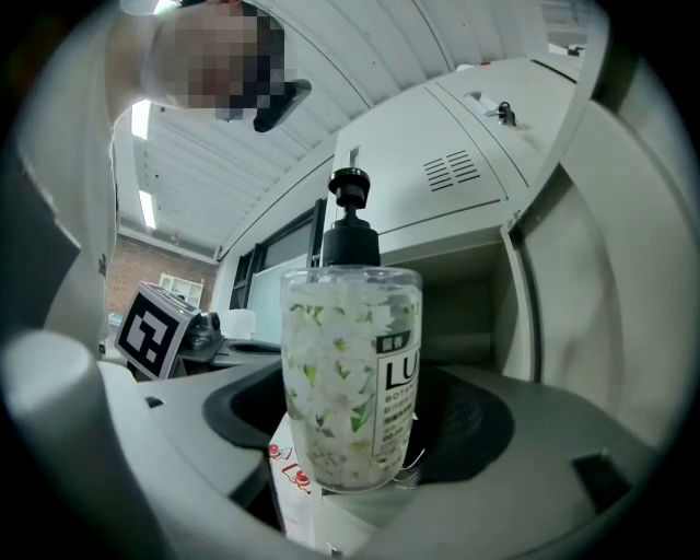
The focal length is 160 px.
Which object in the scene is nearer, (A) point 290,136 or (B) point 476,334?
(B) point 476,334

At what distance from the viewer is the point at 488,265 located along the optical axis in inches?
12.15

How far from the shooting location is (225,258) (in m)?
3.036

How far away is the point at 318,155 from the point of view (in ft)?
4.345

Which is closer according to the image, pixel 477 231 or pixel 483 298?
pixel 477 231

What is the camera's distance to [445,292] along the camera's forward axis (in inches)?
19.83

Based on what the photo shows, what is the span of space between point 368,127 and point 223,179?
2.151 metres

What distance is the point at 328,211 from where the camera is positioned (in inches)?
12.55

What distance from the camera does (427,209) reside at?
0.189m

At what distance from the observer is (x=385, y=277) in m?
0.071

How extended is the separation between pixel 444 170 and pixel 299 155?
5.857ft

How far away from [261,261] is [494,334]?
9.431 ft

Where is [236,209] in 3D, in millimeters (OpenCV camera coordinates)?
(-1714, -1036, 2078)

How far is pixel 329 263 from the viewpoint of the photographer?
9.1 centimetres

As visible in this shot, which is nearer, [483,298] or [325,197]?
[483,298]

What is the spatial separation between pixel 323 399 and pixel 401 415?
0.136ft

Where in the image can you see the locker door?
[596,294]

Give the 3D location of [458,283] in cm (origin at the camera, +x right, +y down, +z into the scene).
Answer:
(34.9, 1.7, 48.0)

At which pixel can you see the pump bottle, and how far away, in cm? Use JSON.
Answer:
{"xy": [351, 372], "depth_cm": 6.1}
